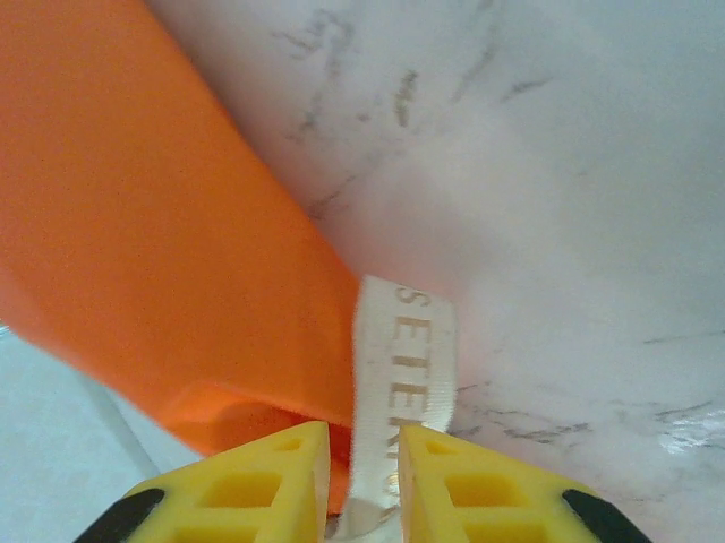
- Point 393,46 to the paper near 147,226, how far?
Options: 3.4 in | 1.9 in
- 3.4 in
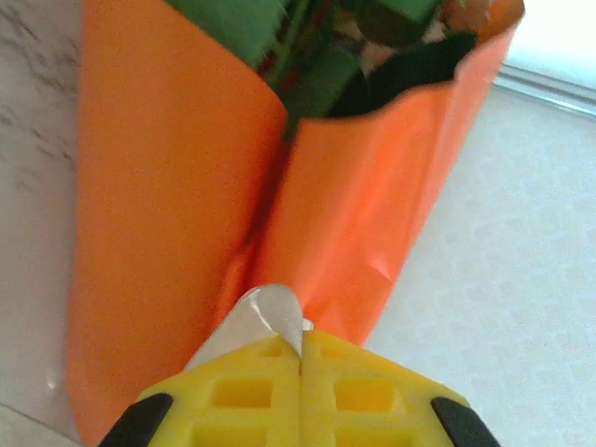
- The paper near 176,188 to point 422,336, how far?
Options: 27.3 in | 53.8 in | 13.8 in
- 27.3 in
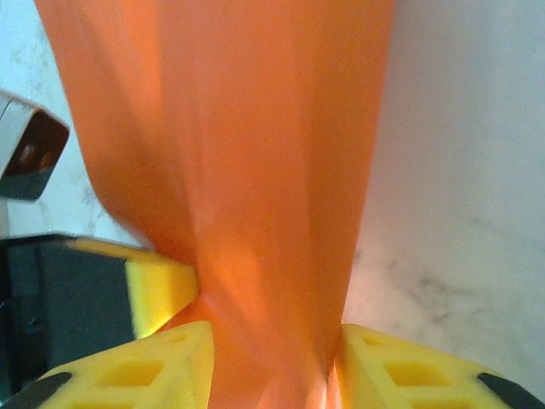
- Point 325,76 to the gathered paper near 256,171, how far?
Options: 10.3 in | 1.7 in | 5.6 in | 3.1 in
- 1.7 in
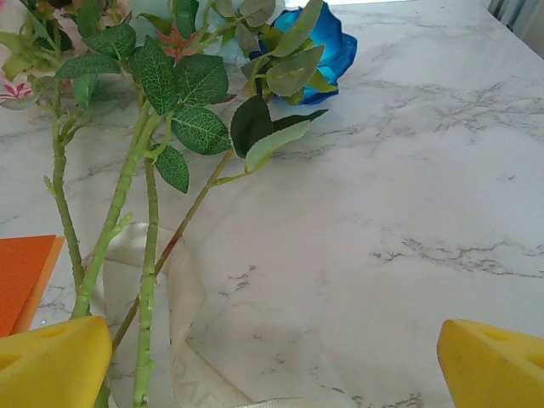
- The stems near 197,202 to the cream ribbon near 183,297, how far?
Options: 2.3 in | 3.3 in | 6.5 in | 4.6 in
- 2.3 in
